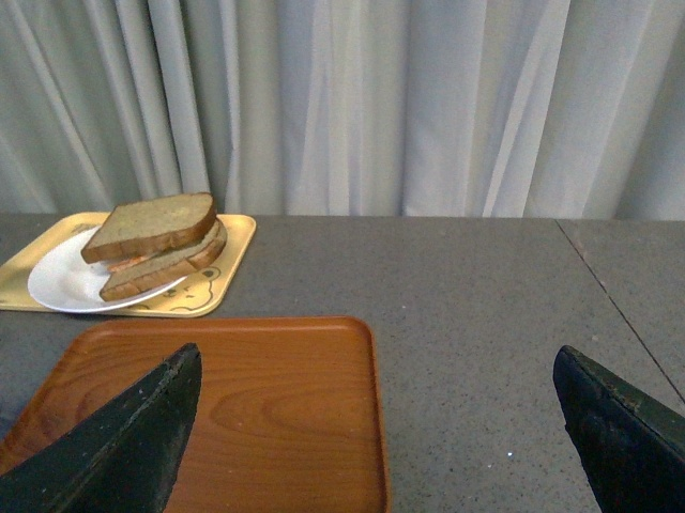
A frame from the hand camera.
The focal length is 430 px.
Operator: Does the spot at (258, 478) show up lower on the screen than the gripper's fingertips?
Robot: yes
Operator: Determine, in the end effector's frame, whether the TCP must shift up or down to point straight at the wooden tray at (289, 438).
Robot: down
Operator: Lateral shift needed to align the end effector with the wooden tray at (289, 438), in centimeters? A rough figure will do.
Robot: left 5 centimeters
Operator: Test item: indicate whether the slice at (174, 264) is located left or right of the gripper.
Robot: left
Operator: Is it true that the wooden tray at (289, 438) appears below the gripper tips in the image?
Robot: yes
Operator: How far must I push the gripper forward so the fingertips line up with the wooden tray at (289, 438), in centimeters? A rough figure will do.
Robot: 15 centimeters
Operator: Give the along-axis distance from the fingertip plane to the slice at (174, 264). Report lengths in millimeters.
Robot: 322 millimeters
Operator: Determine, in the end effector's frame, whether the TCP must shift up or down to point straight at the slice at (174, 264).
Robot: down
